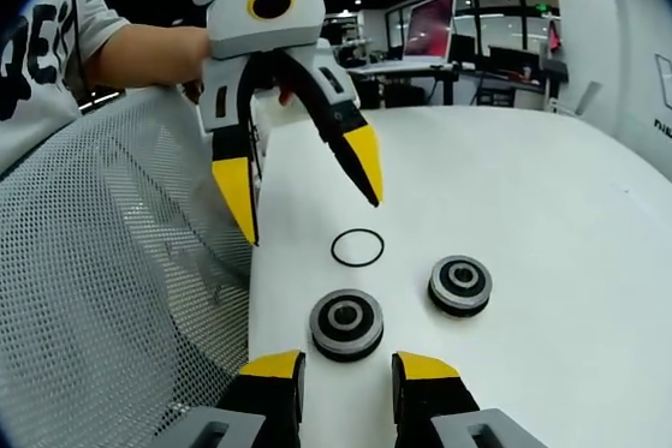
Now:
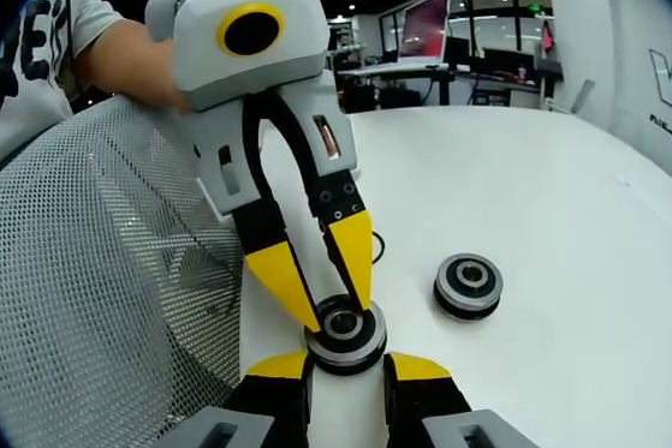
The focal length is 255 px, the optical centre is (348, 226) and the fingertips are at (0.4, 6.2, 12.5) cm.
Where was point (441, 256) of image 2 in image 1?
[435, 257]
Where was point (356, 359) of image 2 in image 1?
[355, 348]
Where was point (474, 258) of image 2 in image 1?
[466, 260]
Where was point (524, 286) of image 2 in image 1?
[515, 286]
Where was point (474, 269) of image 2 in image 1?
[465, 271]
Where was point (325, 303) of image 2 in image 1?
[329, 296]
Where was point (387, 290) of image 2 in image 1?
[385, 286]
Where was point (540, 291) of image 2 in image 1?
[529, 292]
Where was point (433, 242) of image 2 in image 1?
[429, 242]
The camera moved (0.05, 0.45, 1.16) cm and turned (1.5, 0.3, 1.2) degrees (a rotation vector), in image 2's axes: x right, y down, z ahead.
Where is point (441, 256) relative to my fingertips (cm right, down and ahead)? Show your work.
Same point in image 1: (435, 257)
Lens distortion: small
Without the rotation = (435, 257) rotated by (-1.5, -0.3, -1.2) degrees = (435, 262)
Parallax in x = 435 - 441 = -6 px, too small to triangulate
Depth ≈ 17.4 cm
Right of the camera ≈ 6.7 cm
Down from the camera ≈ 2.1 cm
From the fingertips = (right, down, depth) - fingertips = (6.7, 2.1, 17.4) - (0.4, 6.2, 12.5) = (6.3, -4.1, 4.9) cm
Between the fingers? no
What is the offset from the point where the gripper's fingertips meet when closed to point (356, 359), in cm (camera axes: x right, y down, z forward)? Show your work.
Same point in image 1: (355, 348)
Lens distortion: too large to triangulate
Depth ≈ 11.1 cm
Right of the camera ≈ 0.4 cm
Down from the camera ≈ 6.4 cm
From the fingertips = (right, down, depth) - fingertips = (0.4, 6.4, 11.1) - (0.4, 6.2, 12.5) = (0.0, 0.2, -1.4) cm
Between the fingers? yes
